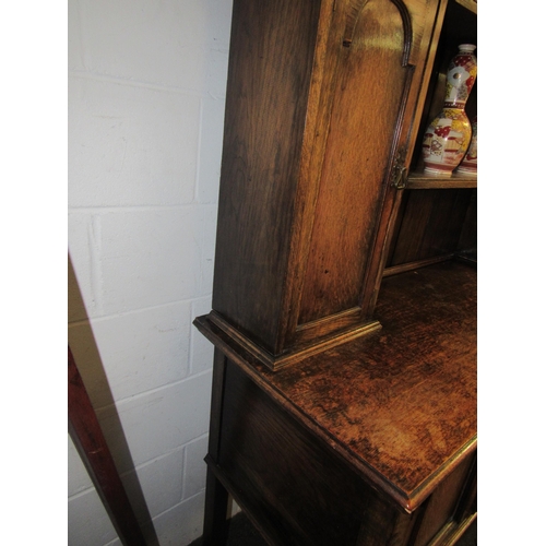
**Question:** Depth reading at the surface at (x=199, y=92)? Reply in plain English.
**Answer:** From the lens, the surface at (x=199, y=92) is about 30.8 inches away.

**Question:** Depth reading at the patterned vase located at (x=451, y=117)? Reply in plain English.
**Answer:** From the lens, the patterned vase located at (x=451, y=117) is about 36.4 inches away.

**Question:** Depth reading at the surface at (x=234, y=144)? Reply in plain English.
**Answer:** From the lens, the surface at (x=234, y=144) is about 30.2 inches away.

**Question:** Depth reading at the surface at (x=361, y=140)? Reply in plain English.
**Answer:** From the lens, the surface at (x=361, y=140) is about 28.4 inches away.

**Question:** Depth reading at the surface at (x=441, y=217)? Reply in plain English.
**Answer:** From the lens, the surface at (x=441, y=217) is about 51.0 inches away.

